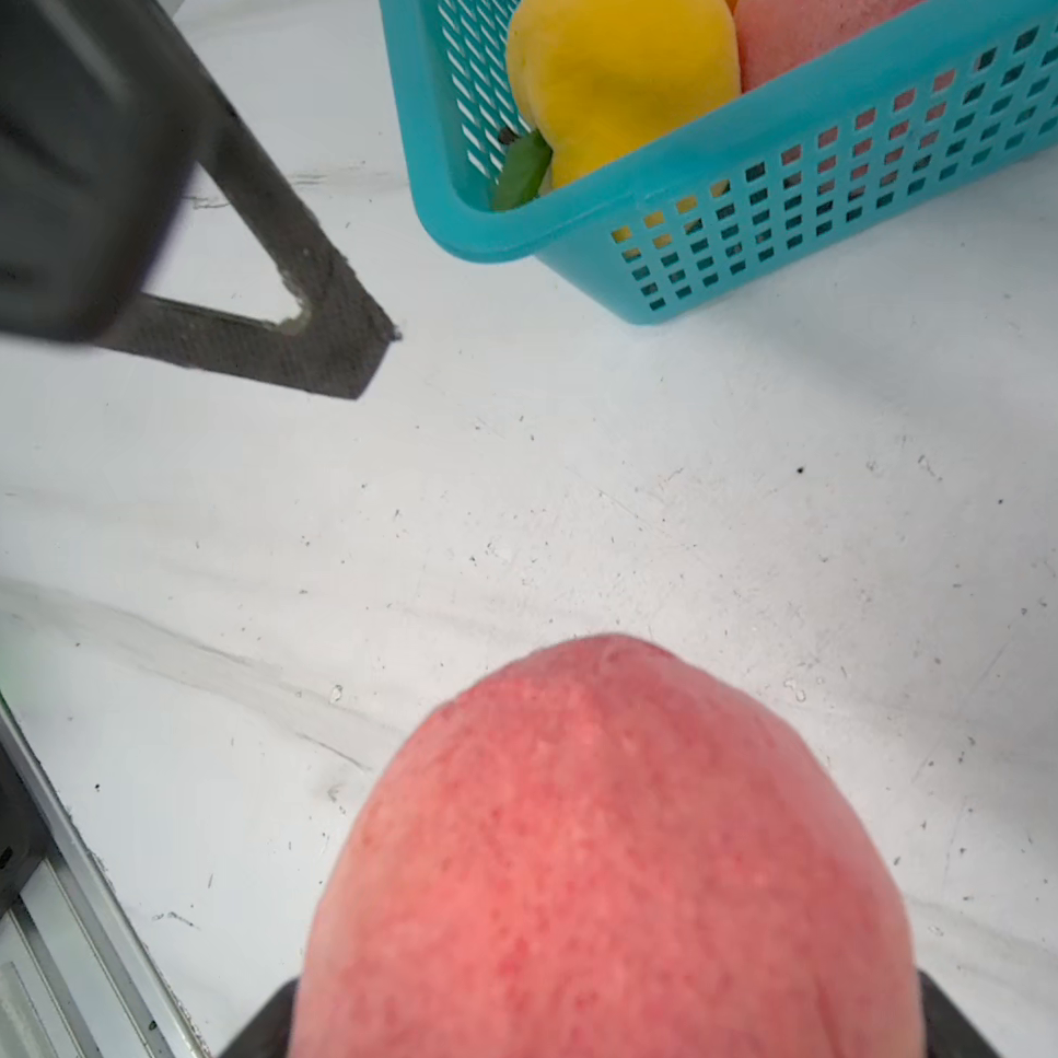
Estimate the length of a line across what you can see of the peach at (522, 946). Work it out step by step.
True size ≈ 5.9 cm
Edge pixels: (307, 946), (910, 946)
Size in pixels = 910 − 307 = 603 px
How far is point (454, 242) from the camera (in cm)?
20.7
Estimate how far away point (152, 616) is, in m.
0.364
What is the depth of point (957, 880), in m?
0.220
